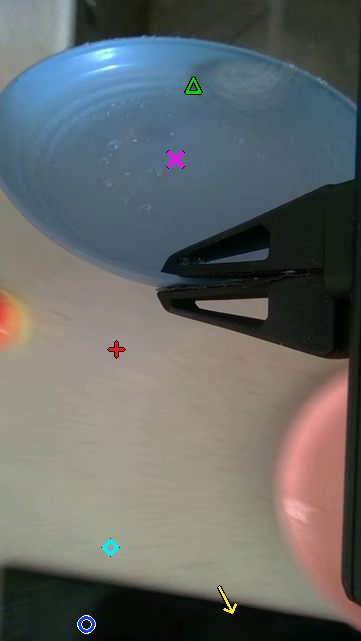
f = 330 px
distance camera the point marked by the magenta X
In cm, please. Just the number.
19.0
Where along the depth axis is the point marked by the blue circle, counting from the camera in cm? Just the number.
26.4
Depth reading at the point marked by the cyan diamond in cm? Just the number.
26.5
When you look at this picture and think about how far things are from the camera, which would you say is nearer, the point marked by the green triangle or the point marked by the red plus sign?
point marked by the green triangle
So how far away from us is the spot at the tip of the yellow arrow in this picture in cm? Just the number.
25.1
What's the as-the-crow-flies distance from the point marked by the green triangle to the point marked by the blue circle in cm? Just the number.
41.2
